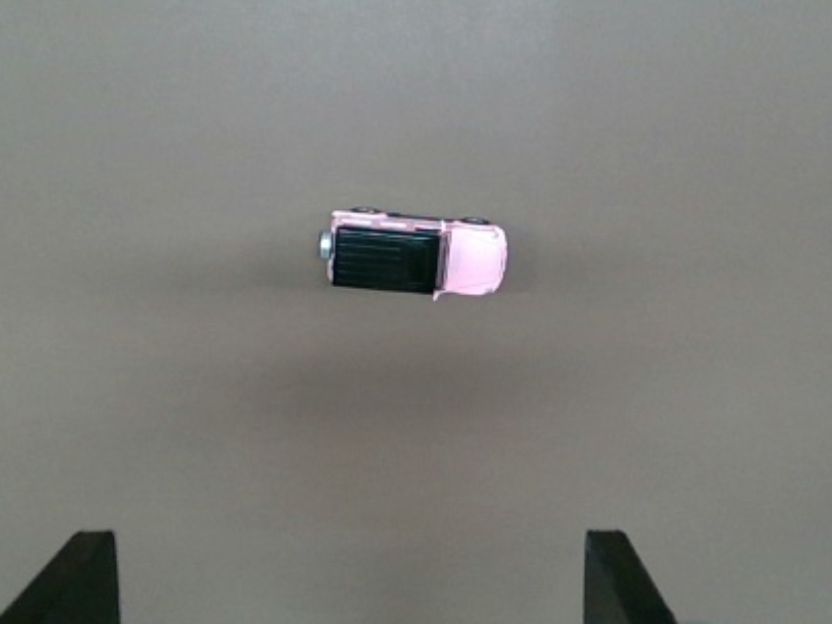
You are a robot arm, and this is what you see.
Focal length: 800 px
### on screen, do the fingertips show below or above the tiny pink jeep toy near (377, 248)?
Below.

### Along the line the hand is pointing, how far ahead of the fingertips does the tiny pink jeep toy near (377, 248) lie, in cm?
Roughly 37.4 centimetres.

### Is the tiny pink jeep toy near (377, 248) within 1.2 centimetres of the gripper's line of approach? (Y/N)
N

